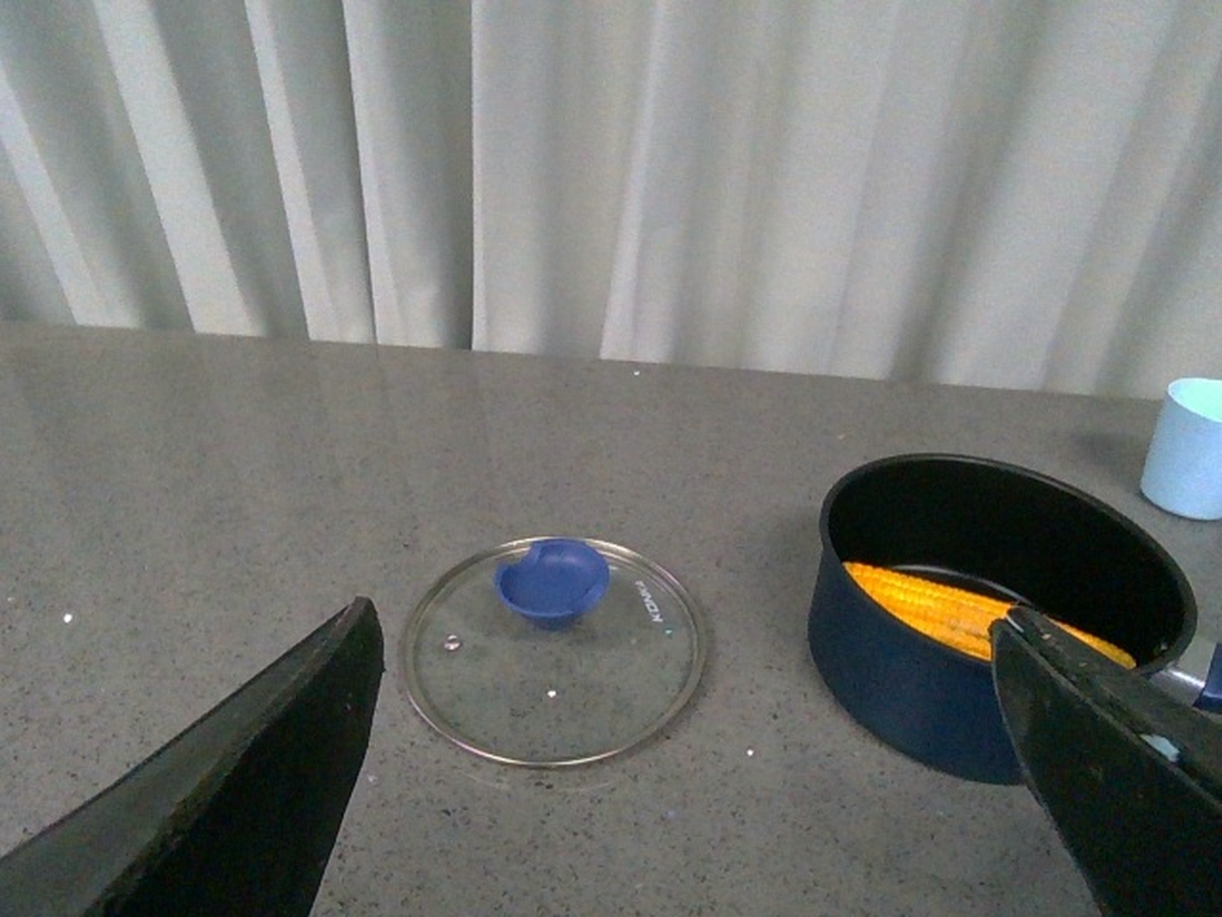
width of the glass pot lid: 11.7 cm
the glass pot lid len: 16.6 cm
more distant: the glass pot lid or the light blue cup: The light blue cup
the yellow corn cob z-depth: 39.7 cm
